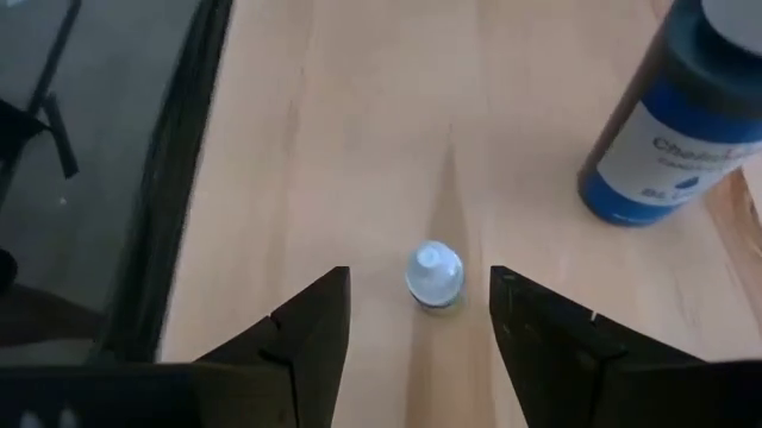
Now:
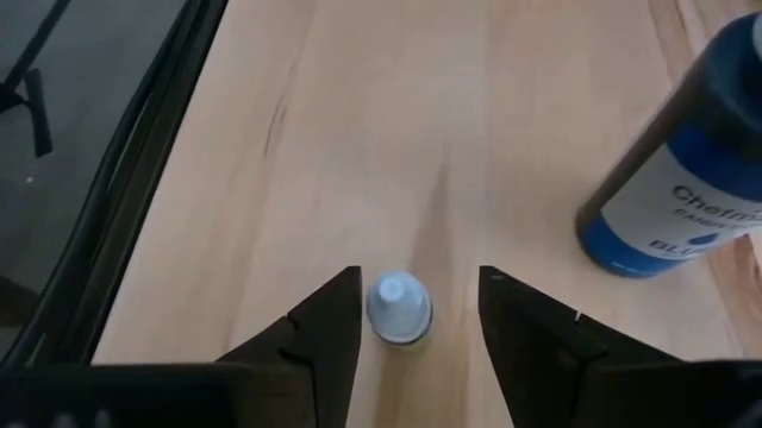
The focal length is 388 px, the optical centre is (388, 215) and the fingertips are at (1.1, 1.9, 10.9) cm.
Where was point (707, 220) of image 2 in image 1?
[686, 165]
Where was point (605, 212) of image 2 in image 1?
[600, 169]
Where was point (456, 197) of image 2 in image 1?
[464, 173]
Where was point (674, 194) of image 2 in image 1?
[655, 145]
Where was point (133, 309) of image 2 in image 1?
[187, 309]
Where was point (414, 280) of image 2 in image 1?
[445, 247]
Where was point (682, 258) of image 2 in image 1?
[675, 203]
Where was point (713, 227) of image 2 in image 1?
[693, 171]
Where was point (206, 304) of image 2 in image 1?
[250, 296]
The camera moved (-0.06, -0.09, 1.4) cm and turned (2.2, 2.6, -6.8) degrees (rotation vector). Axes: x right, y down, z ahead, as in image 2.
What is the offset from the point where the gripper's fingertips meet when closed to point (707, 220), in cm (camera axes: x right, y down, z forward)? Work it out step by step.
Same point in image 1: (686, 165)
Lens distortion: small
With the camera's turn undone = (686, 165) rotated by (-2.2, -2.6, 6.8) degrees = (661, 215)
Shift in x = 661 - 707 = -46 px
Pixels from centre = 661 - 388 = 273 px
Depth = (focal length × move right - pixels from centre × move ahead) / shift = (388 × (-0.06) - 273 × 1.4) / (-46) = (-23.28 - 382.2) / (-46) = -405.48 / (-46) = 8.8 cm
Right of the camera = (x - centre x) × depth / focal length = (707 - 388) × 8.8 / 388 = 7.2 cm
Down from the camera = (y - centre y) × depth / focal length = (220 - 215) × 8.8 / 388 = 0.1 cm
From the fingertips = (right, down, depth) - fingertips = (7.2, 0.1, 8.8) - (1.1, 1.9, 10.9) = (6.1, -1.8, -2.1) cm
Between the fingers? no
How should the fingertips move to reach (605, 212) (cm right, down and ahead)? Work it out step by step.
Same point in image 1: (600, 169)
Lens distortion: small
With the camera's turn undone = (600, 169) rotated by (-2.2, -2.6, 6.8) degrees = (580, 209)
Shift in x = 580 - 605 = -25 px
Pixels from centre = 580 - 388 = 192 px
Depth = (focal length × move right - pixels from centre × move ahead) / shift = (388 × (-0.06) - 192 × 1.4) / (-25) = (-23.28 - 268.8) / (-25) = -292.08 / (-25) = 11.7 cm
Right of the camera = (x - centre x) × depth / focal length = (605 - 388) × 11.7 / 388 = 6.5 cm
Down from the camera = (y - centre y) × depth / focal length = (212 - 215) × 11.7 / 388 = -0.1 cm
From the fingertips = (right, down, depth) - fingertips = (6.5, -0.1, 11.7) - (1.1, 1.9, 10.9) = (5.4, -2.0, 0.8) cm
Between the fingers? no
